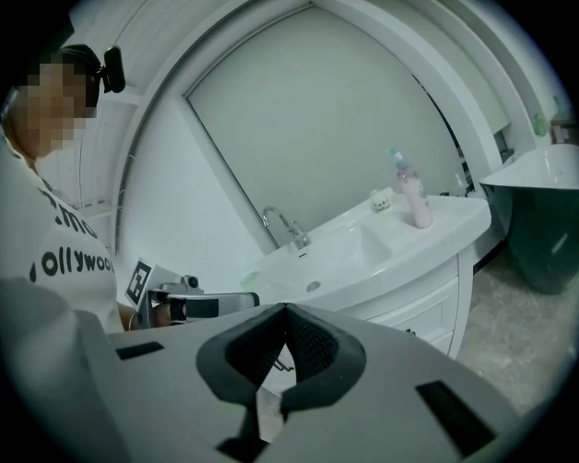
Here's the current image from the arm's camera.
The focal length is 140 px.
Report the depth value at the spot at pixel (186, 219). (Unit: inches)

37.6 inches.

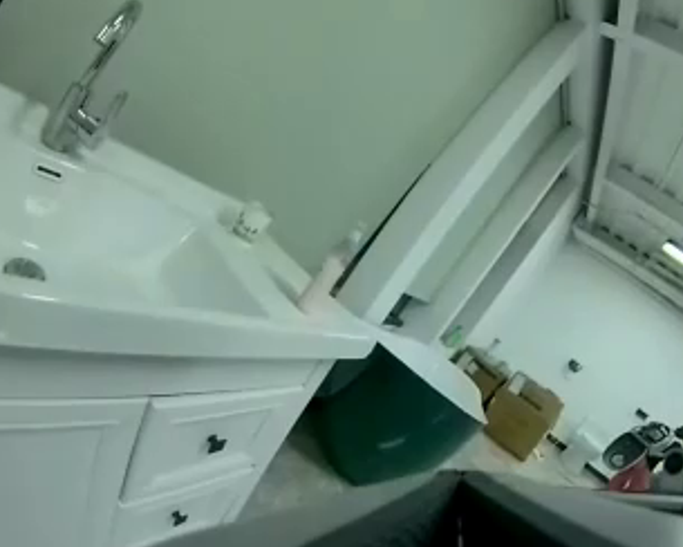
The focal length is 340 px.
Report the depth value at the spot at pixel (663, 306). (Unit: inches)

105.3 inches.

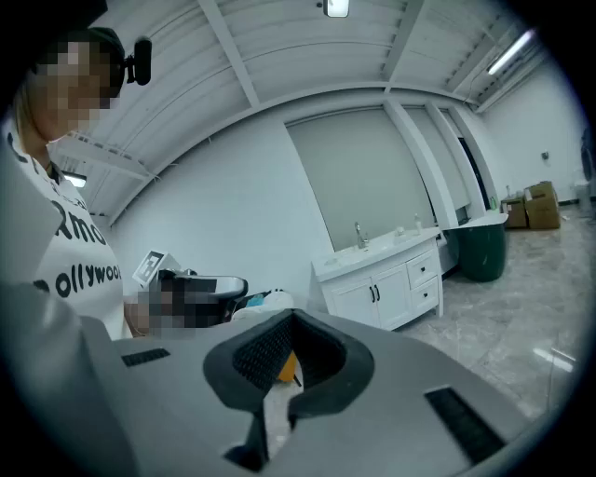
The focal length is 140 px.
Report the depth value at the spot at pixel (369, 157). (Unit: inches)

59.0 inches.

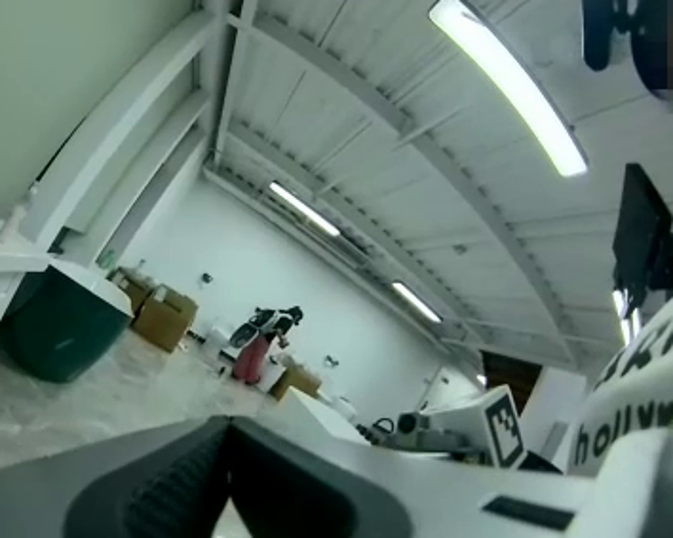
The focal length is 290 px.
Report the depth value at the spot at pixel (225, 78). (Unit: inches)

96.0 inches.

